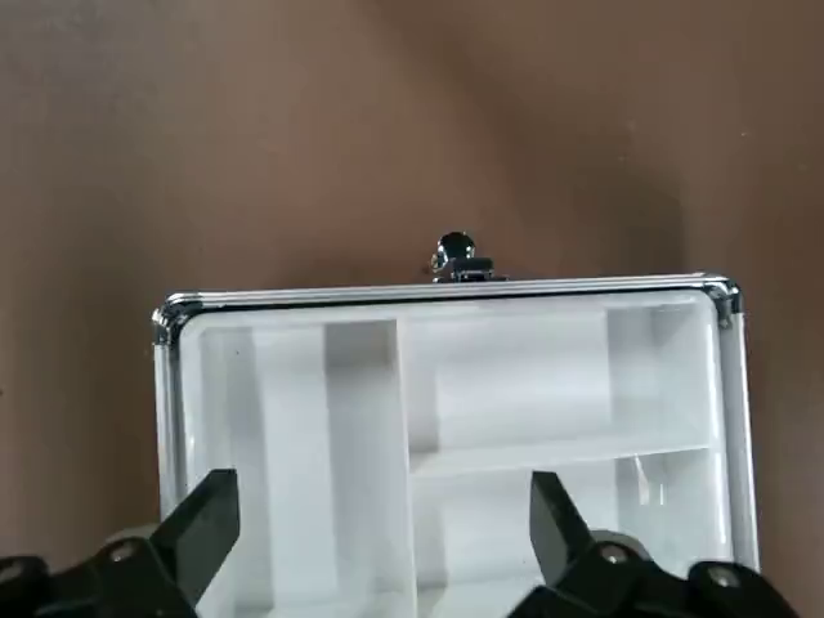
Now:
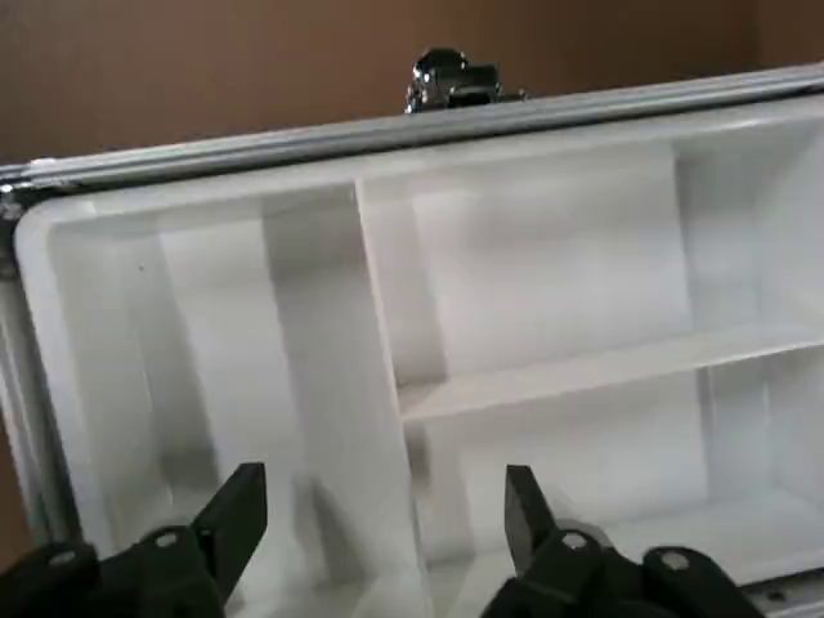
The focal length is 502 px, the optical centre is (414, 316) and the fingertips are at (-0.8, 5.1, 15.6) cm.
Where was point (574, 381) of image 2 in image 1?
[528, 461]
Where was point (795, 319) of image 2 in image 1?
[683, 429]
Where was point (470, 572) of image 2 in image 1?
[442, 598]
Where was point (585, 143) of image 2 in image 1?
[552, 306]
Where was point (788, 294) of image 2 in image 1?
[677, 412]
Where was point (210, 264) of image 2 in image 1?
[285, 357]
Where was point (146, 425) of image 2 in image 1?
[227, 456]
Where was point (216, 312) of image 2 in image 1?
[285, 389]
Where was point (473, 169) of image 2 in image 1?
[478, 315]
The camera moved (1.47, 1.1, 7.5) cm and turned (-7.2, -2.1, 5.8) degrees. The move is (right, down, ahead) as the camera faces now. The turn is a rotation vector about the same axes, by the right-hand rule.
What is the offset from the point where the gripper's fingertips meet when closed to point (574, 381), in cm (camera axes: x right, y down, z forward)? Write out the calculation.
Same point in image 1: (528, 461)
Lens distortion: small
Corrected for the turn = (528, 461) rotated by (7.2, 2.1, -5.8) degrees = (555, 383)
Parallax in x = 555 - 574 = -19 px
Pixels from centre = 555 - 414 = 141 px
Depth = (focal length * move right - pixels from centre * move ahead) / parallax = (502 * 1.47 - 141 * 7.5) / (-19) = (737.94 - 1057.5) / (-19) = -319.56 / (-19) = 16.8 cm
Right of the camera = (x - centre x) * depth / focal length = (574 - 414) * 16.8 / 502 = 5.4 cm
Down from the camera = (y - centre y) * depth / focal length = (381 - 316) * 16.8 / 502 = 2.2 cm
From the fingertips = (right, down, depth) - fingertips = (5.4, 2.2, 16.8) - (-0.8, 5.1, 15.6) = (6.2, -2.9, 1.2) cm
Would closing now pinch that exact spot? no
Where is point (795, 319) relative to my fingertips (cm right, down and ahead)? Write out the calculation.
Same point in image 1: (683, 429)
Lens distortion: small
Corrected for the turn = (683, 429) rotated by (7.2, 2.1, -5.8) degrees = (709, 337)
Parallax in x = 709 - 795 = -86 px
Pixels from centre = 709 - 414 = 295 px
Depth = (focal length * move right - pixels from centre * move ahead) / parallax = (502 * 1.47 - 295 * 7.5) / (-86) = (737.94 - 2212.5) / (-86) = -1474.56 / (-86) = 17.1 cm
Right of the camera: about 13.2 cm
Down from the camera: about 0.1 cm
From the fingertips = (right, down, depth) - fingertips = (13.2, 0.1, 17.1) - (-0.8, 5.1, 15.6) = (14.0, -5.0, 1.5) cm
Would closing now pinch that exact spot? no
